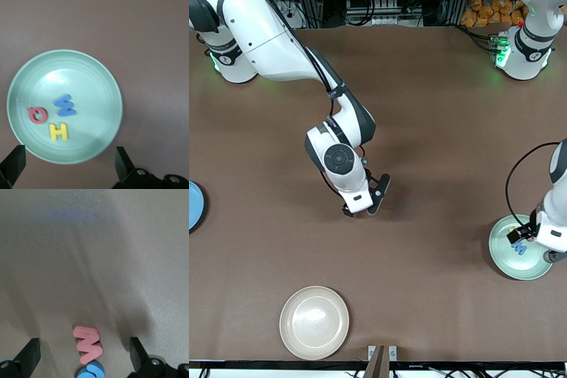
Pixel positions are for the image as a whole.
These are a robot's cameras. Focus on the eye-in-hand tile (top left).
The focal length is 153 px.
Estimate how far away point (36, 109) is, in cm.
28.3
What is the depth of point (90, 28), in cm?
27.6
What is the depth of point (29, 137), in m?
0.281
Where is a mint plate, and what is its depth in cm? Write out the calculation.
Position in the image: (106, 84)
Edges: (6, 107), (122, 107)
Apparent size = 122 - 6 = 116 px
Physical size ≈ 19.9 cm
Depth = focal length * physical size / apparent size = 153 * 19.9 / 116 = 26.2 cm
